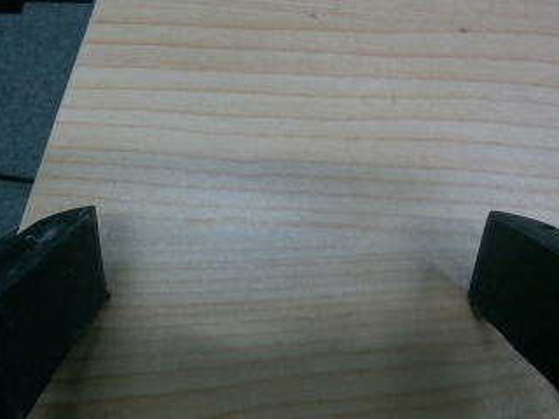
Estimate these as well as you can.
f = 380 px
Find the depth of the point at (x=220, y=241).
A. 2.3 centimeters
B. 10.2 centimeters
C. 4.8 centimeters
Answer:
B.
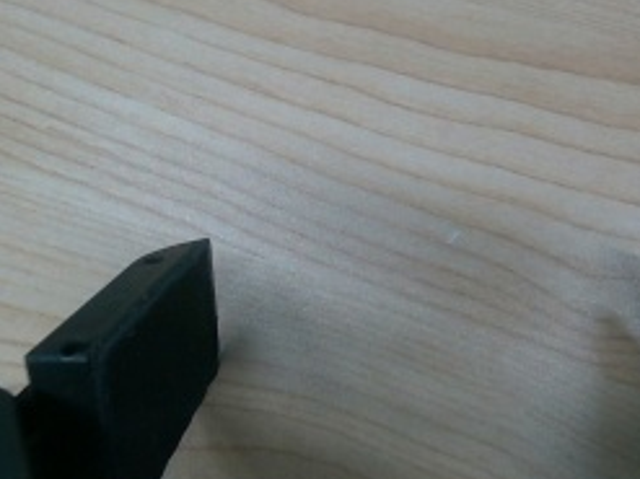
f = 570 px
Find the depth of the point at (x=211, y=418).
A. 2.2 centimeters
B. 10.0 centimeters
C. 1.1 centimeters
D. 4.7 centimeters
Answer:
B.
